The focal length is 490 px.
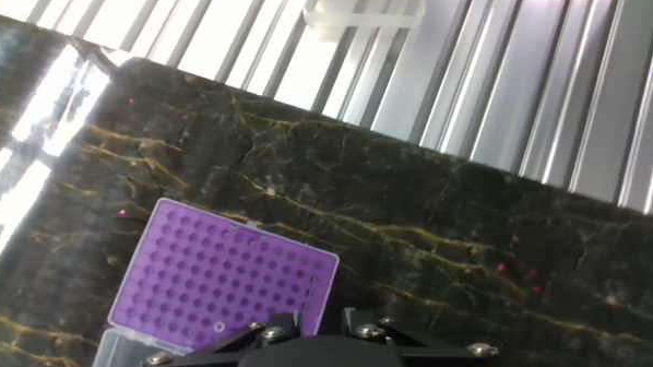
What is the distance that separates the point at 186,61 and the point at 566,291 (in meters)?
0.33

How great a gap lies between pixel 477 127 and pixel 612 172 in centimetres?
10.7

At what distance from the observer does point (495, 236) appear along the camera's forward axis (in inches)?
14.31

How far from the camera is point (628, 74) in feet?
1.32

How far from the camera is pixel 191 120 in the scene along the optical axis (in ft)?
1.25

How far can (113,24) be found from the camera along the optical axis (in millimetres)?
399

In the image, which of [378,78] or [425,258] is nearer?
[425,258]

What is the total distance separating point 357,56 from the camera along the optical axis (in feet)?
1.31

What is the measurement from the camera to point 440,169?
375 mm

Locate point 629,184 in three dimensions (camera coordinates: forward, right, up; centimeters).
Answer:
(37.8, 23.2, 0.0)

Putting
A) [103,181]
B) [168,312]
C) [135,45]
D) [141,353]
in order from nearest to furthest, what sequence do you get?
[168,312] < [141,353] < [103,181] < [135,45]

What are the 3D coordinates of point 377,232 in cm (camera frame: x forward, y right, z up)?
(36.2, 3.7, -3.6)

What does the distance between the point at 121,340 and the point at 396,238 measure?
7.87 inches

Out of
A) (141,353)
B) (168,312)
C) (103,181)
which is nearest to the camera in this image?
(168,312)

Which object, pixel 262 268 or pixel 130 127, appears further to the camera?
pixel 130 127

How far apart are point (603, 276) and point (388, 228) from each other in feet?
0.52

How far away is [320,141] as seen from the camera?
0.38 m

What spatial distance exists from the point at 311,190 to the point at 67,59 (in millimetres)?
218

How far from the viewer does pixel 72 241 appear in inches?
13.97

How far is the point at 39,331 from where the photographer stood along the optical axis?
340mm

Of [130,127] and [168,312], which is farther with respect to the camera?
[130,127]

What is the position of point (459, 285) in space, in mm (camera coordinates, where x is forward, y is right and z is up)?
(354, 95, -73)

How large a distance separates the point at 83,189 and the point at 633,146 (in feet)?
1.38
